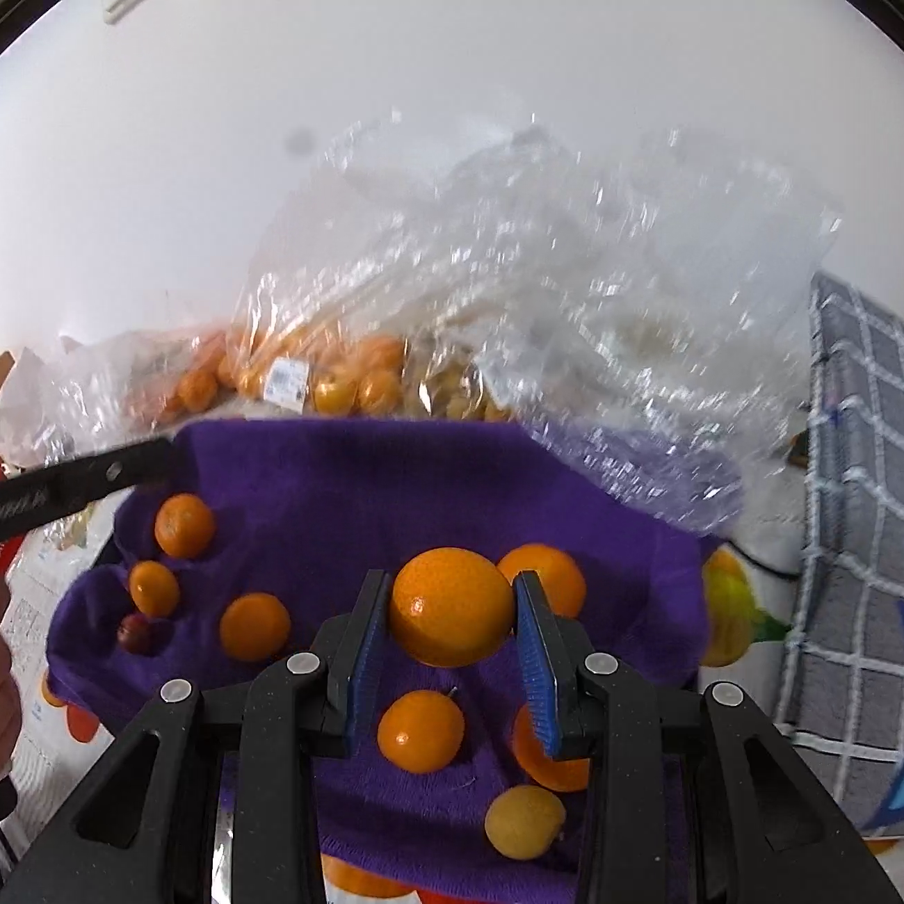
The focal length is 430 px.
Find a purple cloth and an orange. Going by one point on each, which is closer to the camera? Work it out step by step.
Purple cloth: at (313, 503), depth: about 25.1 cm
Orange: at (449, 603), depth: about 10.3 cm
Depths: 10.3 < 25.1
Closer to the camera: orange
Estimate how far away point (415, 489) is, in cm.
24.3
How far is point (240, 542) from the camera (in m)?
0.24
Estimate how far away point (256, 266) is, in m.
0.32
